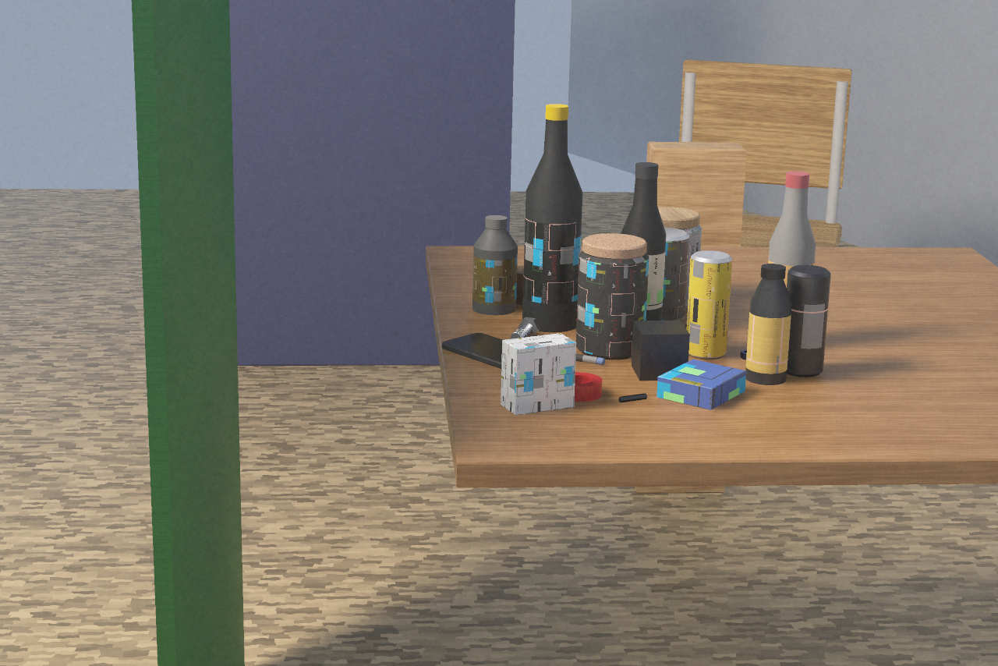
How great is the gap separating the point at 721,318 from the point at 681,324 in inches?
2.87

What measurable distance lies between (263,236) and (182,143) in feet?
8.462

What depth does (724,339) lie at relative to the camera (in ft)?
7.260

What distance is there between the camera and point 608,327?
2186 millimetres

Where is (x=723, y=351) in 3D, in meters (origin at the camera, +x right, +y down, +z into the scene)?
(0.291, 0.024, 2.217)

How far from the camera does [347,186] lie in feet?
14.750

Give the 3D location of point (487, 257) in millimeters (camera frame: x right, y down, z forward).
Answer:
(-16, -104, 2365)

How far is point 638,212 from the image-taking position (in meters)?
2.260

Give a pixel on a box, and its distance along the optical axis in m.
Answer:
[701,384], 2.034 m

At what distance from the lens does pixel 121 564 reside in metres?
3.403

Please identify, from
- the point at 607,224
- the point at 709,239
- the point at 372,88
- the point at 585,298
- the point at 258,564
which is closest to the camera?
the point at 585,298

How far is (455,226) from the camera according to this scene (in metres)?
4.549

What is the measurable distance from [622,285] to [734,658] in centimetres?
114.6

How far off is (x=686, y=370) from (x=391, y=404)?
2.327 meters

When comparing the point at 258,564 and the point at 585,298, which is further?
the point at 258,564

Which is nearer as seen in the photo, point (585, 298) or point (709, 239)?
point (585, 298)

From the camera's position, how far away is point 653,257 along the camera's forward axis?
226.6cm

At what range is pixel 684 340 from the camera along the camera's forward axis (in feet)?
6.944
